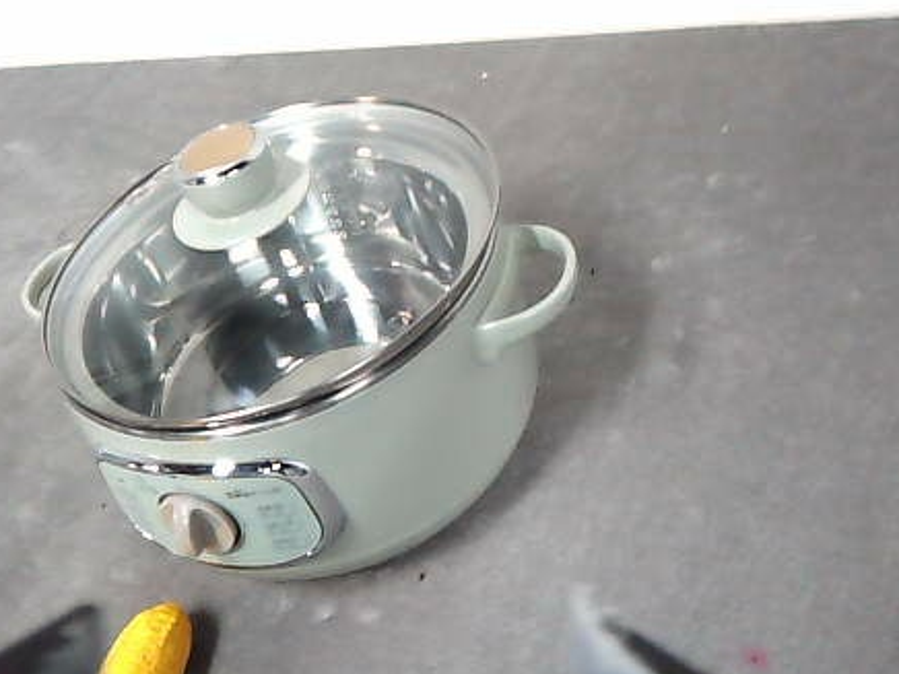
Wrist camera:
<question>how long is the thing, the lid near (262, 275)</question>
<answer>24.0 cm</answer>
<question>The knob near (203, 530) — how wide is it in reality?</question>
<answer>3.4 cm</answer>
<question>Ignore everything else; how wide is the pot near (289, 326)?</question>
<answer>23.0 cm</answer>
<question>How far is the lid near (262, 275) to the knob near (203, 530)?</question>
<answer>16.6 cm</answer>
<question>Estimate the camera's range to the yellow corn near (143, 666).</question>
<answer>44.7 cm</answer>
